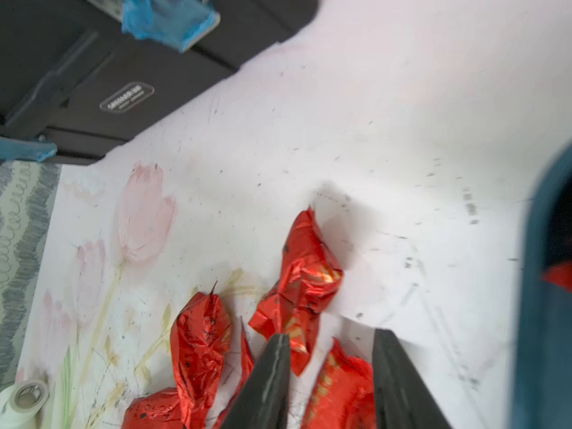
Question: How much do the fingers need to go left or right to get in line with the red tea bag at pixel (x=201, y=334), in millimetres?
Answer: 99 millimetres to the left or so.

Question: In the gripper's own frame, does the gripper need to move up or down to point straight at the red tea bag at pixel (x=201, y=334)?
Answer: You'd move down.

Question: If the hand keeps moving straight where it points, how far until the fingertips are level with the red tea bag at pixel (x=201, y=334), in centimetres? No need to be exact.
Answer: Still 10 centimetres.

